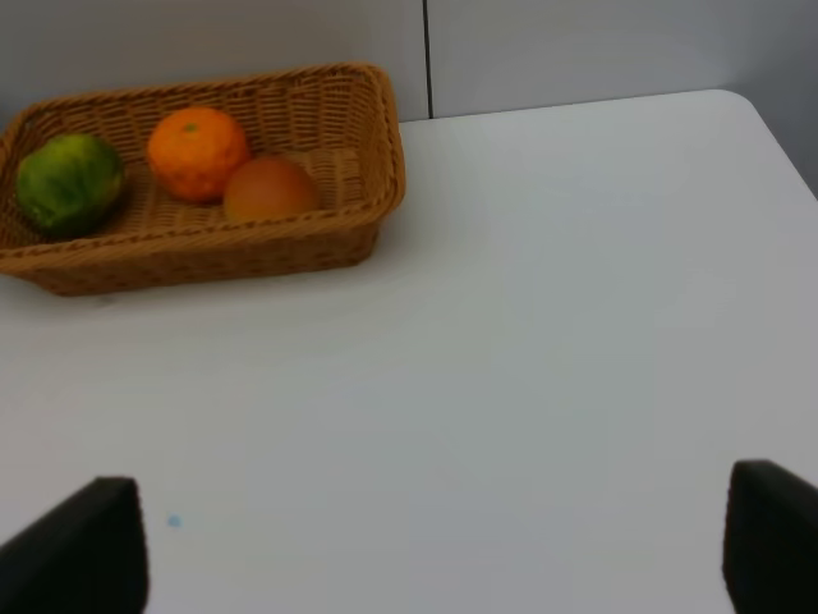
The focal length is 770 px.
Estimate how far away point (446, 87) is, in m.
0.64
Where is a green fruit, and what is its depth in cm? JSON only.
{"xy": [72, 179], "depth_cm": 53.2}
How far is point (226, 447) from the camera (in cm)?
45.5
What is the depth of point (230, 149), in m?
0.57
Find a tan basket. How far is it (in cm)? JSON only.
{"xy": [322, 115], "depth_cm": 62.4}
